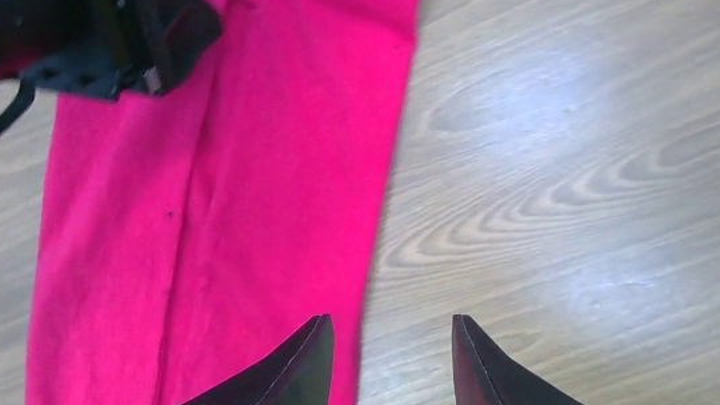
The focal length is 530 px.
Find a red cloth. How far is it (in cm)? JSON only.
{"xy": [211, 211], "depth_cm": 32.8}
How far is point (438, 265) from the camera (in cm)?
32.5
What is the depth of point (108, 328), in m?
0.342
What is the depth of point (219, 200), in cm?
32.7
